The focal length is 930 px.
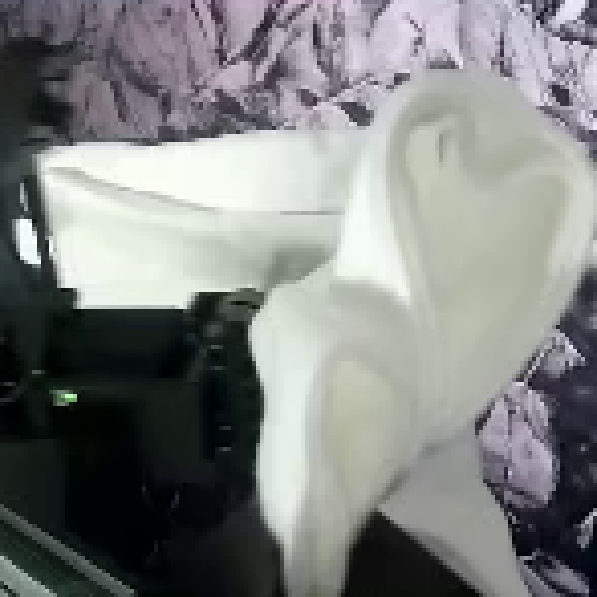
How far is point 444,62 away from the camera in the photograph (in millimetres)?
446

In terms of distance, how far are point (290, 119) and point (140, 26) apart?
0.16 metres

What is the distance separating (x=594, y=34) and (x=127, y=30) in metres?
0.35

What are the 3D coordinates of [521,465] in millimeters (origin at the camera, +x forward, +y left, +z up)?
(421, -102, -76)

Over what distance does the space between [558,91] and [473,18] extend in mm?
57

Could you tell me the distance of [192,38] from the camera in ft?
1.93

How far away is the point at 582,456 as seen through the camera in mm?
401

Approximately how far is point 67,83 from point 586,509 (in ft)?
1.61

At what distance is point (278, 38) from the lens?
0.53 meters

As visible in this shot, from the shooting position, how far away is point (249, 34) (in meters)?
0.55

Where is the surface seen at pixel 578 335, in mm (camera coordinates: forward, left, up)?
(402, -120, -16)

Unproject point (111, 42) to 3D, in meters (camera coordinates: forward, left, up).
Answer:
(0.655, 0.128, 0.174)

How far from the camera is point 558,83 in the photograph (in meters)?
0.40

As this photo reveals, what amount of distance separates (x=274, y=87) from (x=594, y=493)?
28.2cm

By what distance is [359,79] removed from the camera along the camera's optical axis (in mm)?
486

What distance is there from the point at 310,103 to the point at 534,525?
0.820ft

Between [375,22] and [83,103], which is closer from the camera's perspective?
[375,22]

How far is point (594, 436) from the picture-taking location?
1.301 ft

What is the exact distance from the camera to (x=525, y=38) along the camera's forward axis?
414 mm
